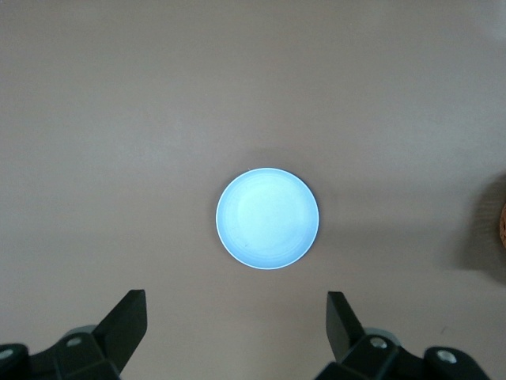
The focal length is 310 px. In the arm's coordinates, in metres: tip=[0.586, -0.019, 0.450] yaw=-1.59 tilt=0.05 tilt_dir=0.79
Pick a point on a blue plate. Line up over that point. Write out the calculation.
Blue plate: at (267, 219)
Spot straight below the gripper: (259, 213)
Error right in the picture ≈ 0.016 m
Error up in the picture ≈ -0.014 m
Picture right, in the arm's axes = (cos(yaw), sin(yaw)) = (cos(-1.59), sin(-1.59)) = (-0.019, -1.000)
Picture up, in the arm's axes = (-sin(yaw), cos(yaw)) = (1.000, -0.019)
Move = error right × picture right + error up × picture up = 0.016 × (-0.019, -1.000) + (-0.014) × (1.000, -0.019) = (-0.014, -0.016) m
Goal = tip + move = (0.586, -0.019) + (-0.014, -0.016) = (0.572, -0.035) m
Distance to move = √((-0.014)² + (-0.016)²) = 0.021 m
Lined up before moving (within 0.02 m)? 0.021 ≥ 0.02, so no
